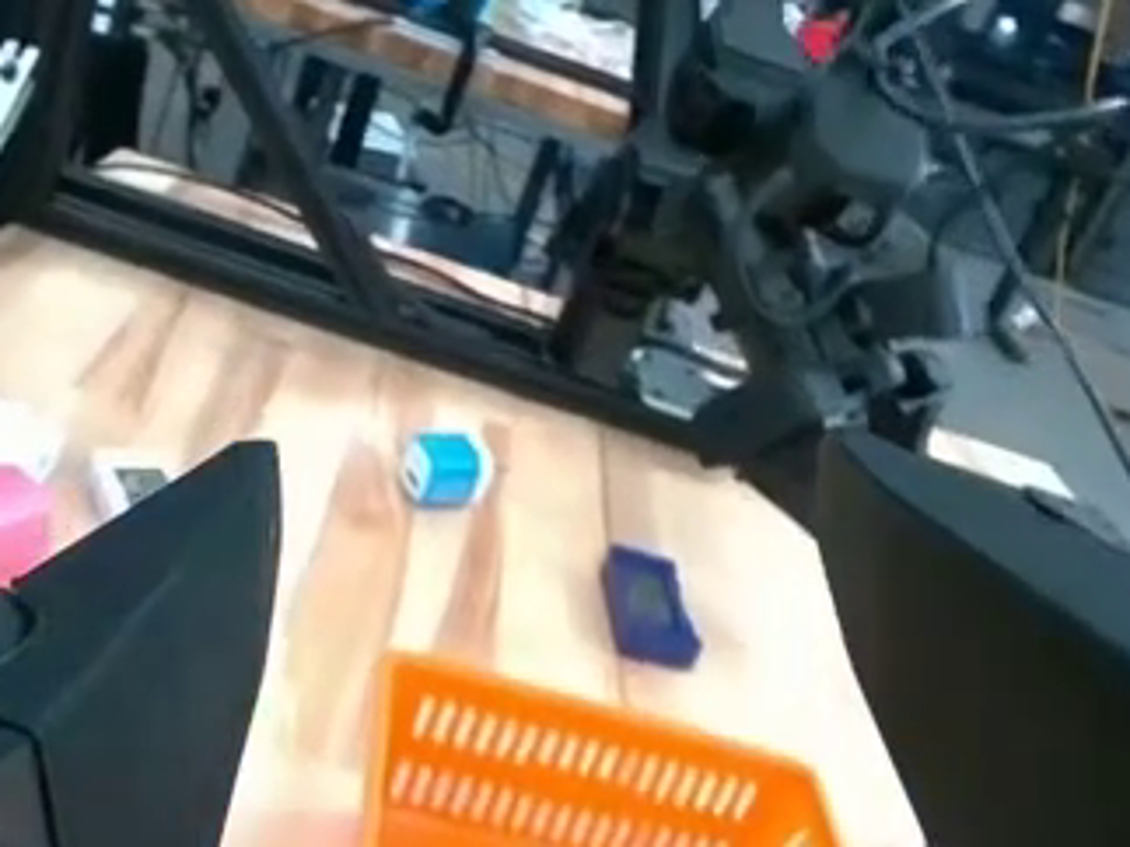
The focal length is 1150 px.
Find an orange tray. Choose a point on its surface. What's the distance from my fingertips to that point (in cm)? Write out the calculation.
Where the fingertips would meet: pixel (581, 497), depth ≈ 10.9 cm
Orange tray: pixel (519, 771), depth ≈ 37.5 cm
Ahead = object depth - fingertip depth = 37.5 - 10.9 = 26.6 cm
Right of the fingertips ≈ 0.6 cm
Down from the fingertips ≈ 13.6 cm
Distance = √(ahead² + right² + down²) = √(26.6² + 0.6² + 13.6²) = 29.9 cm
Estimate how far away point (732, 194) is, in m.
0.541
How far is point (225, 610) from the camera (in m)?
0.088
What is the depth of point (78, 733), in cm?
6.4
